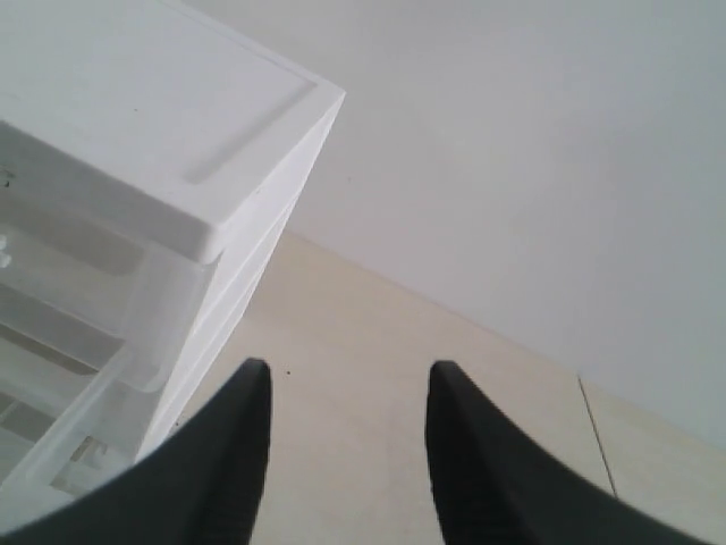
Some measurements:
(1) Find the distance between the spot at pixel (643, 232) and the camera. [cm]
Solution: In camera coordinates, the spot at pixel (643, 232) has a depth of 60.1 cm.
(2) From the camera, how far is the spot at pixel (534, 487)? [cm]
Solution: The camera sees the spot at pixel (534, 487) at a depth of 7.3 cm.
(3) So how far is the spot at pixel (677, 501) from the spot at pixel (42, 229)? [cm]
Solution: Between the spot at pixel (677, 501) and the spot at pixel (42, 229), the distance is 63.8 cm.
(4) Need to know how much deeper the spot at pixel (347, 345) is than the spot at pixel (56, 173). [cm]
Solution: The spot at pixel (347, 345) sits deeper in the scene than the spot at pixel (56, 173), by 34.9 cm.
(5) Measure how far the spot at pixel (723, 164) and the spot at pixel (56, 173) are from each other. [cm]
Solution: The 3D distance between the spot at pixel (723, 164) and the spot at pixel (56, 173) comes to 58.3 cm.
(6) The spot at pixel (723, 164) — depth? [cm]
Solution: From where the picture was taken, the spot at pixel (723, 164) is about 55.4 cm away.
(7) The spot at pixel (42, 229): more than 35 cm from the lens or not? (yes/no)
Solution: No
(8) In this picture, how far from the camera is the spot at pixel (677, 501)? [cm]
Solution: The spot at pixel (677, 501) sits 58.4 cm from the camera.
